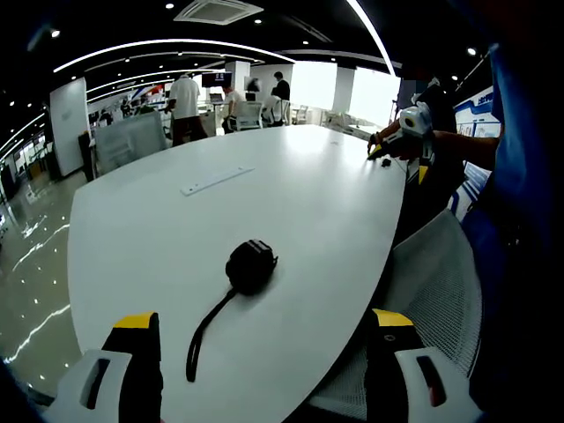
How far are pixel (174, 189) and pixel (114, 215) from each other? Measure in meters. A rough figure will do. Approximately 0.23 m.
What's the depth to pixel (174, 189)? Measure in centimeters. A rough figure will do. About 57 cm.
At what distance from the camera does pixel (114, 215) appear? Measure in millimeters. Maybe 441 mm.
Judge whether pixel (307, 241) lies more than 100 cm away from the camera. Nope
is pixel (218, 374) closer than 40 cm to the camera Yep
